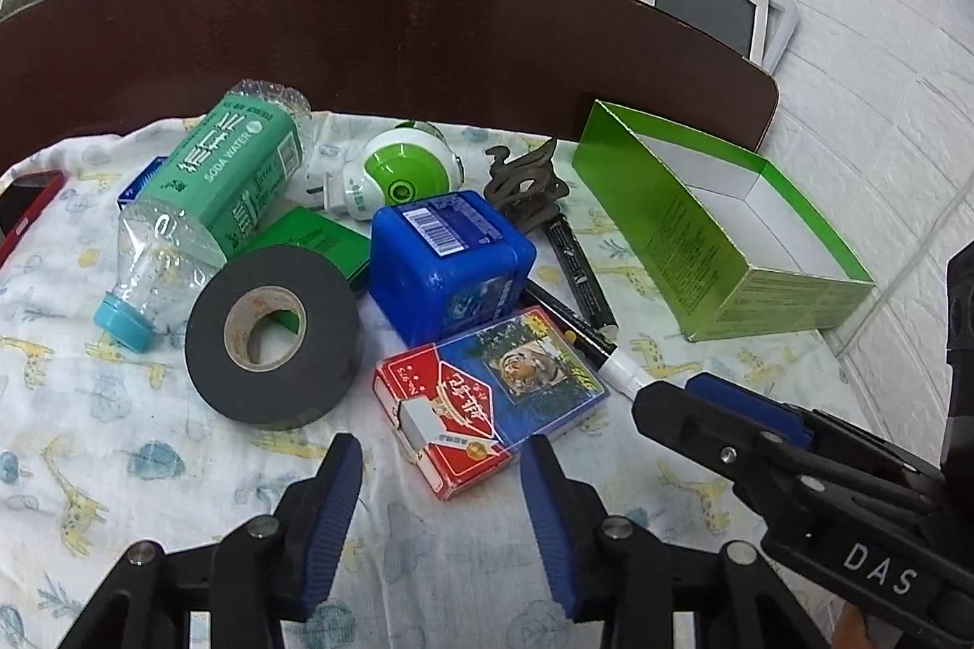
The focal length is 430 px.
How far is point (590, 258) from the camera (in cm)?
27.4
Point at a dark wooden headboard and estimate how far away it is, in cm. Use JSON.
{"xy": [394, 31], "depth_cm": 25.1}
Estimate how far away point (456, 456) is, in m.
0.152
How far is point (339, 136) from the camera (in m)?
0.302
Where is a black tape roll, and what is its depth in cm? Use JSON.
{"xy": [293, 392], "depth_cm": 14.9}
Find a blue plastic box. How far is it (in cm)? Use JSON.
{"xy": [448, 263], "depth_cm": 16.2}
